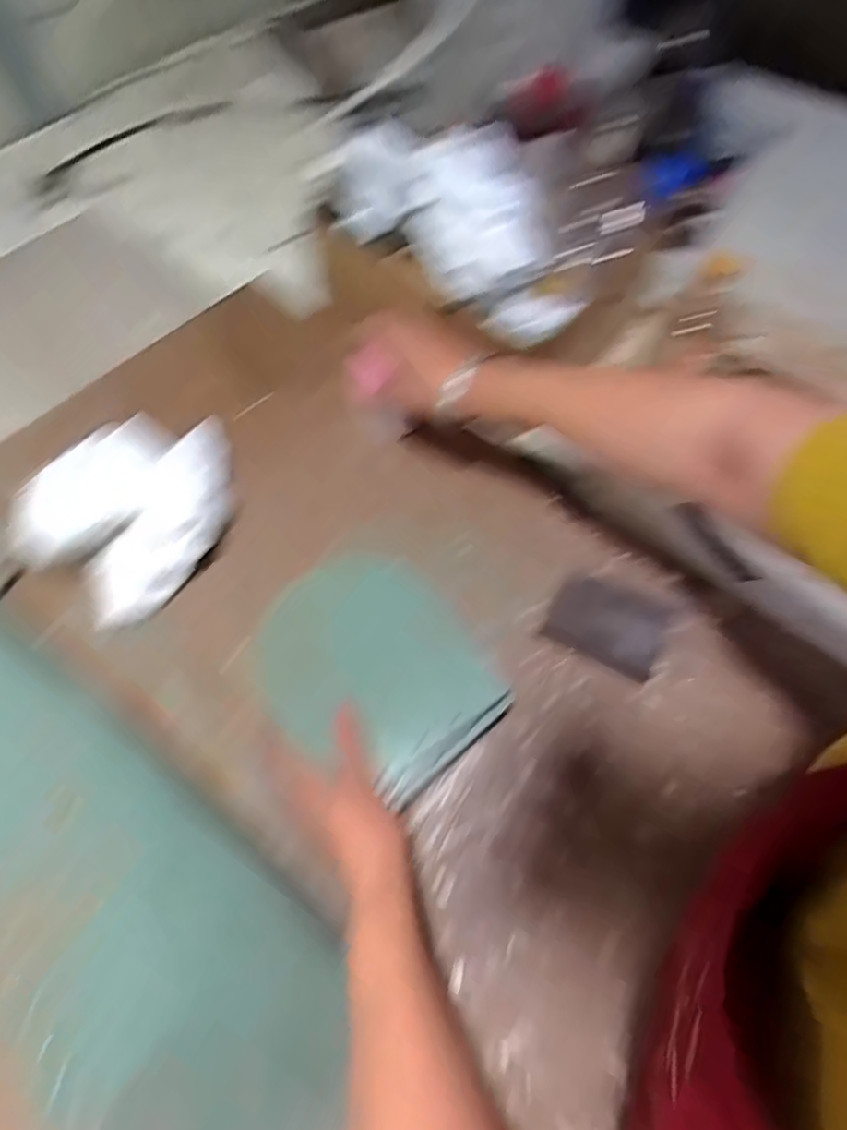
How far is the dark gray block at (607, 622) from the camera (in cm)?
50.6
